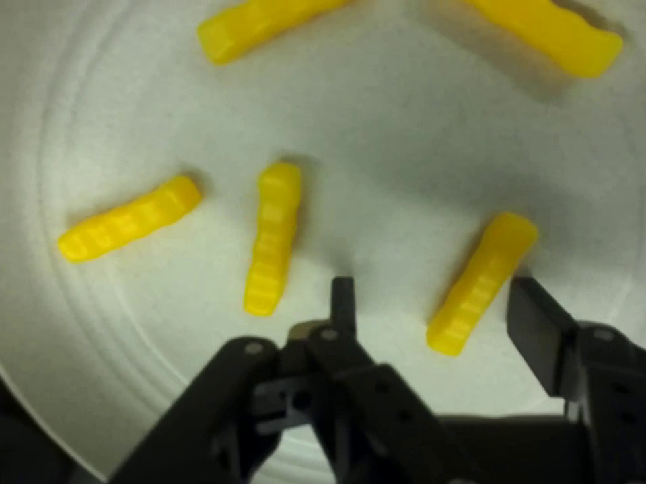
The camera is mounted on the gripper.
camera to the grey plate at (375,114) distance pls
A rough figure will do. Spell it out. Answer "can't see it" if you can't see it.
Fifteen centimetres
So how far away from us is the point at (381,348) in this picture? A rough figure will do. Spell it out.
Eighteen centimetres
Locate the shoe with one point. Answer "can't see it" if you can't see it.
can't see it
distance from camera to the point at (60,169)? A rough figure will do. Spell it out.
Seventeen centimetres
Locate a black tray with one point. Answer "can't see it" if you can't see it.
can't see it
